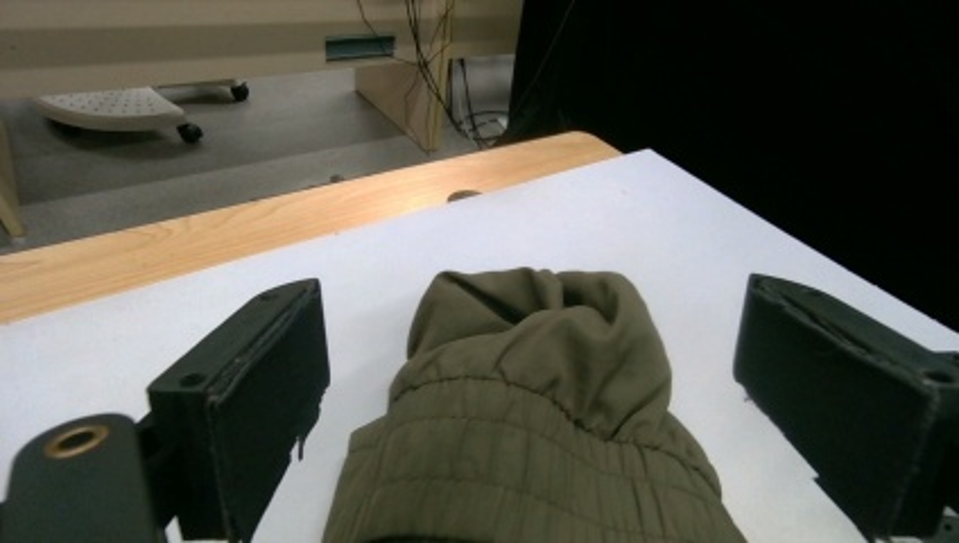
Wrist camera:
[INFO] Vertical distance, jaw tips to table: 170 millimeters
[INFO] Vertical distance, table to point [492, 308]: 73 millimeters
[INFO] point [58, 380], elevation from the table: 0 millimeters
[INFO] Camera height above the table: 248 millimeters
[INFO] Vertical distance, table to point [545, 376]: 119 millimeters
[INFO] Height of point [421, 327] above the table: 48 millimeters
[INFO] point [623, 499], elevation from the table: 91 millimeters
